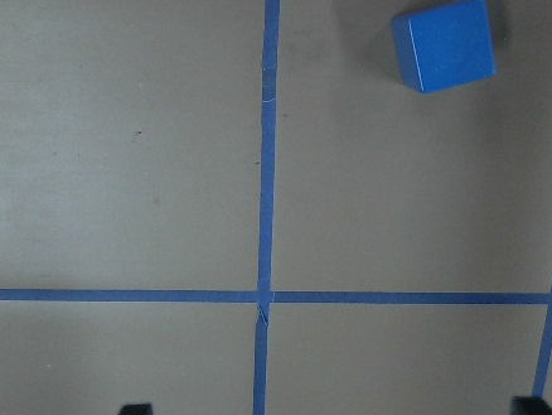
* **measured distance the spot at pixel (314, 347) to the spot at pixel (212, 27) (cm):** 26.4
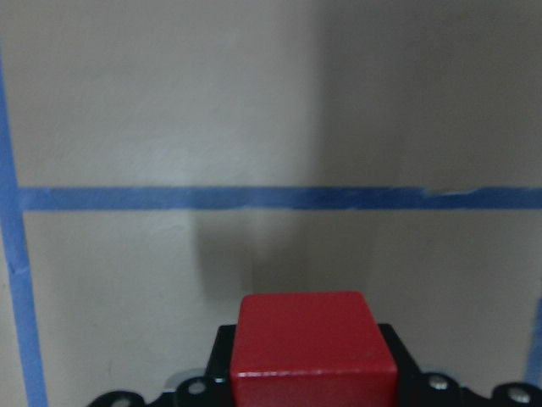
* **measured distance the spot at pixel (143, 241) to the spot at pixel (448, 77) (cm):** 14.2
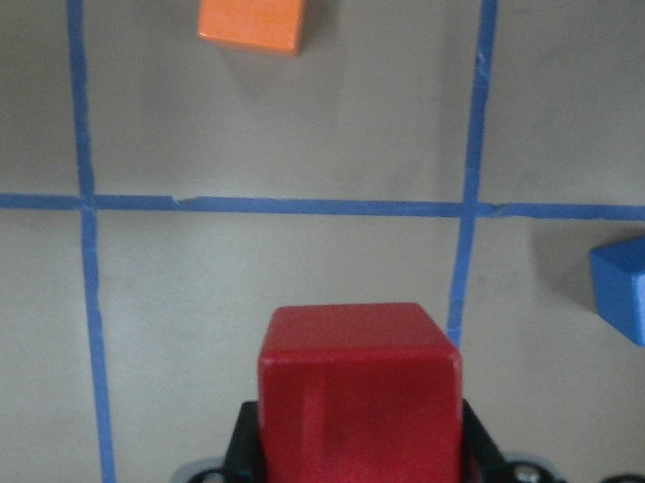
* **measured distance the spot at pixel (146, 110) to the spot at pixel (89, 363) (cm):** 18.0
